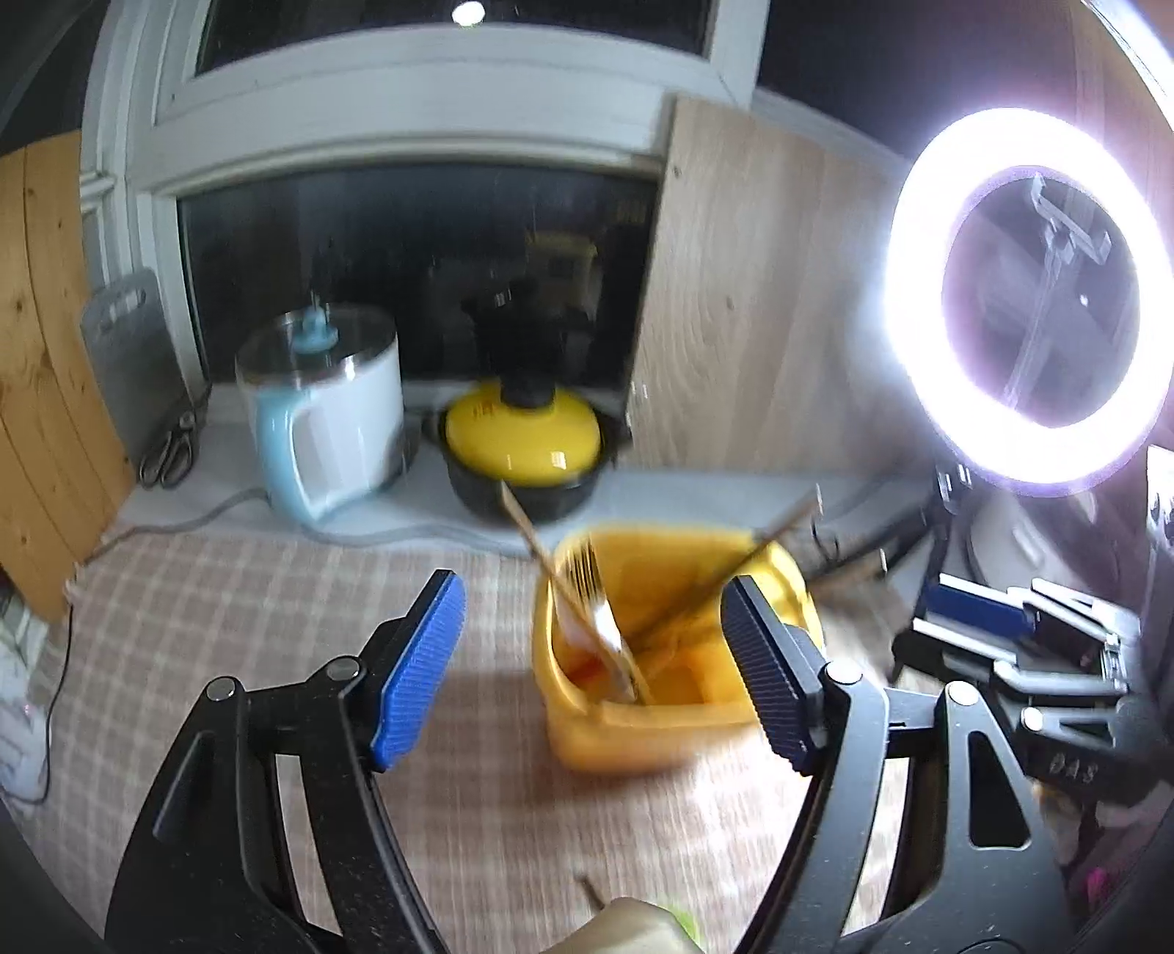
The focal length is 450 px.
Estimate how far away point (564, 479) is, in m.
0.378
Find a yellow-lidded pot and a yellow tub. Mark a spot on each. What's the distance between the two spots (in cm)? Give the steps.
Yellow-lidded pot: pixel (527, 439), depth: about 37.7 cm
Yellow tub: pixel (650, 581), depth: about 26.8 cm
Offset across the image: about 12.8 cm
Depth offset = 37.7 - 26.8 = 10.9 cm
Straight-line distance = sqrt(offset across the image^2 + depth offset^2) = sqrt(12.8^2 + 10.9^2) = 16.8 cm
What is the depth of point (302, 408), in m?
0.304
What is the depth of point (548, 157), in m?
0.379
